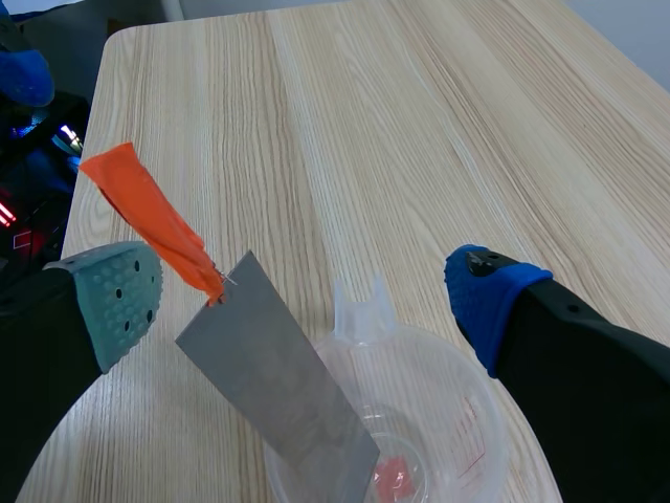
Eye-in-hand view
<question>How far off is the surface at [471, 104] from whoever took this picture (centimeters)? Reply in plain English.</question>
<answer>Roughly 41.4 centimetres from the viewpoint.</answer>
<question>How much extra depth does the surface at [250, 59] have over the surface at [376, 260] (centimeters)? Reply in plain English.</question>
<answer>Close to 16.0 centimetres.</answer>
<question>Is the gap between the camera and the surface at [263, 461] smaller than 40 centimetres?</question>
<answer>yes</answer>
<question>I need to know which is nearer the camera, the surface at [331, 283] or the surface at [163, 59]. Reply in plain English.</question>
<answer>It looks like the surface at [331, 283] is nearer.</answer>
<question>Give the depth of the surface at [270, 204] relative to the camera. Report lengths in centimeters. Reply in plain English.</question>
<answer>It's roughly 34.1 centimetres from the lens.</answer>
